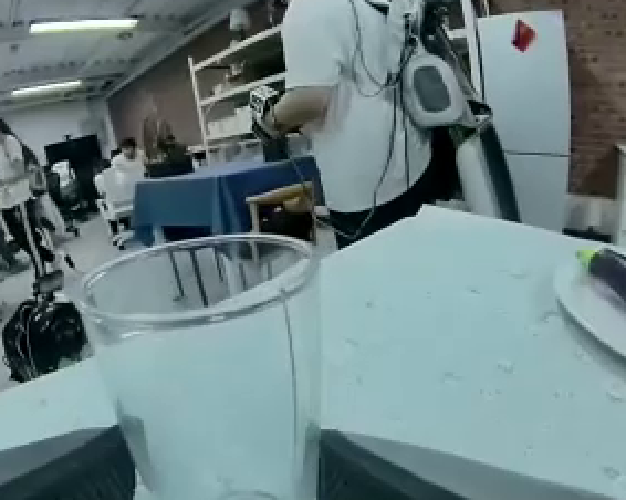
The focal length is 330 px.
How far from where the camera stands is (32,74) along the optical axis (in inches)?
142.13

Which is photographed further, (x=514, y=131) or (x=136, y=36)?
(x=136, y=36)

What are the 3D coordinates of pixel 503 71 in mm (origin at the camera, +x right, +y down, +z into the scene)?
(1203, -1069, 1899)

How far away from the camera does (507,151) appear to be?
205.6 centimetres

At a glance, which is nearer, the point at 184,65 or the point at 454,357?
the point at 454,357

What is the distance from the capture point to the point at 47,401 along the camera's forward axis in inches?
7.10

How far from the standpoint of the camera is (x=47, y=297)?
112.5 centimetres

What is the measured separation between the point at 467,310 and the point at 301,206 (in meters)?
1.24

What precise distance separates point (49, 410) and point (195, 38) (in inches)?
207.15

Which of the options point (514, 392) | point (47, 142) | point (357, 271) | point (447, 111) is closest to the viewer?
point (514, 392)

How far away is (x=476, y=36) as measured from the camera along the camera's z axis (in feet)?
6.23

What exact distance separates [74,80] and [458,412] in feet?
19.46

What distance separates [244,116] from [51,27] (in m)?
2.63

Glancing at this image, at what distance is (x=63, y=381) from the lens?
7.97 inches

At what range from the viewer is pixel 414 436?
0.17 meters

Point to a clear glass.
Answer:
(200, 344)

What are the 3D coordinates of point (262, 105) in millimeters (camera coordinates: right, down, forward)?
(-151, -478, 1050)

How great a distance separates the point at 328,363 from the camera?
0.768 ft
